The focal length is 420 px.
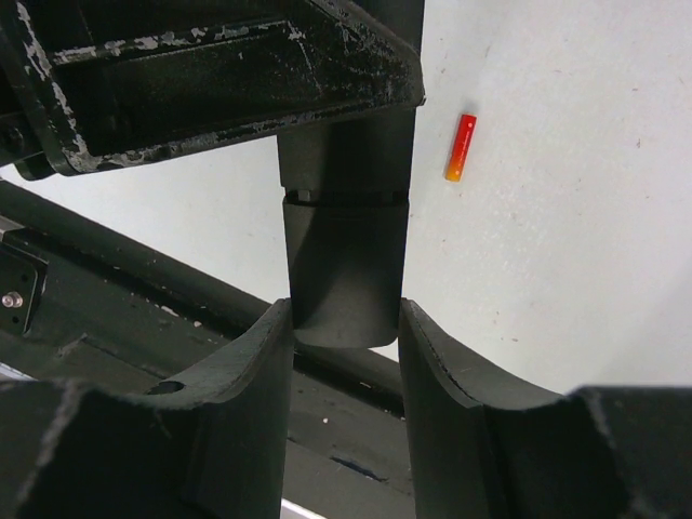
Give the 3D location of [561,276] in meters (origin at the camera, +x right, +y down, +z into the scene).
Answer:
(0.150, 0.010, 0.298)

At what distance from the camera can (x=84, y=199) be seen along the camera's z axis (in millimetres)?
329

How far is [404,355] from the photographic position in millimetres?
129

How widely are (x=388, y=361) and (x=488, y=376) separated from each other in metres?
0.26

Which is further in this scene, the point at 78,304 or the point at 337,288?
the point at 78,304

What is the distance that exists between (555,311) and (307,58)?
27.0 centimetres

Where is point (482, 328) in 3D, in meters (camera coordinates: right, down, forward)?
(0.098, 0.049, 0.314)

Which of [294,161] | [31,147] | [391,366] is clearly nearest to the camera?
[31,147]

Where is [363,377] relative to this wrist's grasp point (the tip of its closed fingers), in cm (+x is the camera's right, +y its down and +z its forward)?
(1.2, 7.7, 19.3)

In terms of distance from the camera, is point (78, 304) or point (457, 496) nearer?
point (457, 496)

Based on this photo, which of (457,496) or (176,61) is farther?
(176,61)

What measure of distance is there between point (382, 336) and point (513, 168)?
19.0 centimetres

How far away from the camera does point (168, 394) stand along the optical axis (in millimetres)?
72

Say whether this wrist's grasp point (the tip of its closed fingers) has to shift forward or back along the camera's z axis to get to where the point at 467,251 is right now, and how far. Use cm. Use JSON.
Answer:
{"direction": "forward", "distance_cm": 15.2}

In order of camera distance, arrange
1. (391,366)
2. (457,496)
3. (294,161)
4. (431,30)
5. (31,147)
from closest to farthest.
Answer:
(457,496)
(31,147)
(294,161)
(431,30)
(391,366)

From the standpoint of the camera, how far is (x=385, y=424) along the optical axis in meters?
0.34

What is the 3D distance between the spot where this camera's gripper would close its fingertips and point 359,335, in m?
0.01

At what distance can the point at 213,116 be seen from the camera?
0.350ft

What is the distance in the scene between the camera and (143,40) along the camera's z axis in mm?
97

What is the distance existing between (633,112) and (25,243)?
1.505 ft

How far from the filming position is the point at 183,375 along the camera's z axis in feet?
0.28

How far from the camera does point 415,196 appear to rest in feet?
0.97

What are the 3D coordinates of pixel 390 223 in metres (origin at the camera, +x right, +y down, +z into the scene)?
(0.012, -0.012, 0.131)

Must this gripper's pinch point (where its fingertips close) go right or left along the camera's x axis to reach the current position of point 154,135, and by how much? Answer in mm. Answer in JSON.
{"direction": "left", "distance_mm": 48}

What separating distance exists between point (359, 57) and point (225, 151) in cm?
22.6

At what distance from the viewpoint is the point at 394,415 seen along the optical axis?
339 millimetres

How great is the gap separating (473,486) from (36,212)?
40.1cm
